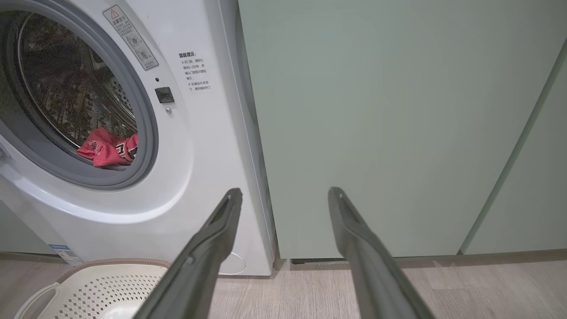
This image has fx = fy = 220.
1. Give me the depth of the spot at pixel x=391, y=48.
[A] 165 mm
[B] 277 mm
B
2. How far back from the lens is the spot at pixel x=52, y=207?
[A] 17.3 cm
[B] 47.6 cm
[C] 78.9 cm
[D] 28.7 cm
B
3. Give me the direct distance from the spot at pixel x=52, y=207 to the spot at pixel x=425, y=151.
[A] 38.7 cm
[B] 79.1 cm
B
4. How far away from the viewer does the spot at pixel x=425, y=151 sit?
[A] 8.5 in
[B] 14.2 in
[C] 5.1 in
B
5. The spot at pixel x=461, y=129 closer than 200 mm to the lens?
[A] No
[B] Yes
A
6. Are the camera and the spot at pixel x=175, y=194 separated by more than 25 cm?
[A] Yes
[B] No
A
